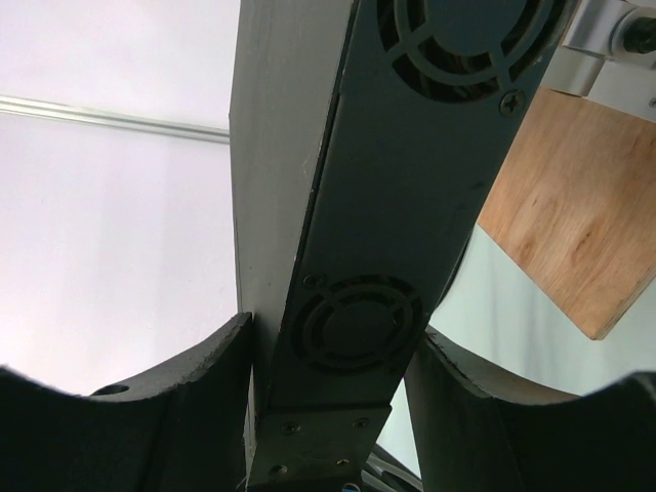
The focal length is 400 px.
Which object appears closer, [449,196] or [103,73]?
[449,196]

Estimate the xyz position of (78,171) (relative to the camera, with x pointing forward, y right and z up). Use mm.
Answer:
(932, -597, 180)

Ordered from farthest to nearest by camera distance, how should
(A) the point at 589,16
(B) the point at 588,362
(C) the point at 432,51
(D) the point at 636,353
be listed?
(B) the point at 588,362 > (D) the point at 636,353 > (A) the point at 589,16 > (C) the point at 432,51

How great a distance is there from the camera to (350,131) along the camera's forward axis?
0.078 meters

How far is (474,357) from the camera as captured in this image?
97mm

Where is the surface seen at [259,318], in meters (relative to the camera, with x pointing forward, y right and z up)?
(0.133, -0.024, -0.023)

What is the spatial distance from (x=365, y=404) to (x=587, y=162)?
34.2cm

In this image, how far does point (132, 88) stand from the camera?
0.863 meters

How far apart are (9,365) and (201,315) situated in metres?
0.402

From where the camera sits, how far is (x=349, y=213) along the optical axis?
0.292 ft

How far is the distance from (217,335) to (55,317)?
0.976 meters

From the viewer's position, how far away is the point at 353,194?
0.086 meters

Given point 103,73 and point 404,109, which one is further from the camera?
point 103,73

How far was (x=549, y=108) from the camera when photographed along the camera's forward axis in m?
0.401

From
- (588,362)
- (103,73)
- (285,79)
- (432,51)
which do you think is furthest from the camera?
(103,73)

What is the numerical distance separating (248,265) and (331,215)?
3.63 inches

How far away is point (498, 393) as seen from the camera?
0.233 ft

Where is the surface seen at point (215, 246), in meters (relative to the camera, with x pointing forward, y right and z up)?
(1.020, -0.298, 0.005)

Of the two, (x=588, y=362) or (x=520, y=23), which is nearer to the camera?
(x=520, y=23)

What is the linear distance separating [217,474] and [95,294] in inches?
38.38

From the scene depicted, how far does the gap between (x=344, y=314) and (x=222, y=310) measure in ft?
3.129

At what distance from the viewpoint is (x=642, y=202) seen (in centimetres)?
31.1

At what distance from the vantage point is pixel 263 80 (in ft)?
0.574
